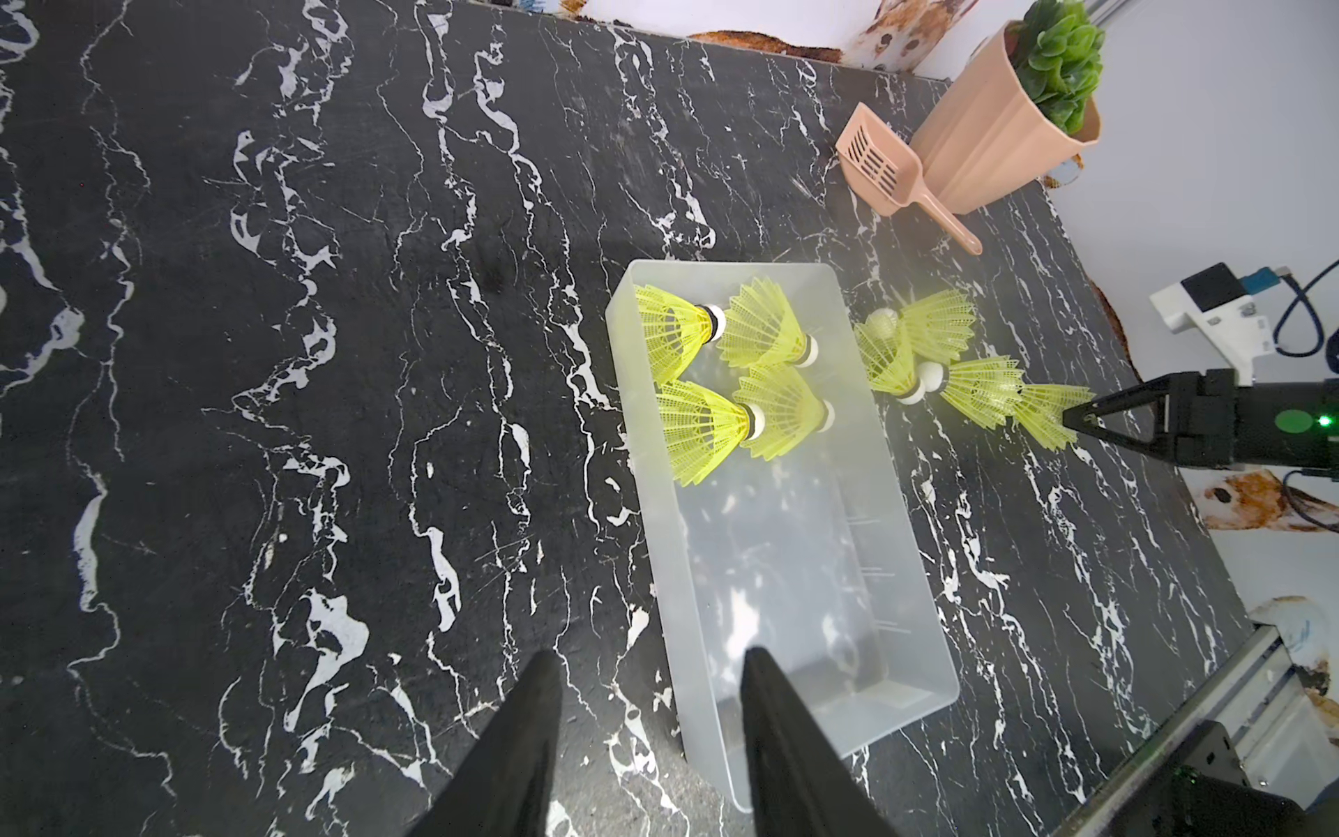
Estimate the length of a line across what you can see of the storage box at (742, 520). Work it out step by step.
Physical size ~ 18.1 cm
Edges: (648, 548), (896, 476)
Apparent size = sqrt((896 - 648)**2 + (548 - 476)**2) = 258 px
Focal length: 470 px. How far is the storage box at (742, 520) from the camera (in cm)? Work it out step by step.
Distance from the camera = focal length * physical size / apparent size = 470 * 18.1 / 258 = 33.0 cm
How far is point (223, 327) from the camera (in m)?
0.253
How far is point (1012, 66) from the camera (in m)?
0.433
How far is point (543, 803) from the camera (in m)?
0.082
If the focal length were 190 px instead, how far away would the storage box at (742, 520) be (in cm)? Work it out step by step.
Distance from the camera = focal length * physical size / apparent size = 190 * 18.1 / 258 = 13.3 cm
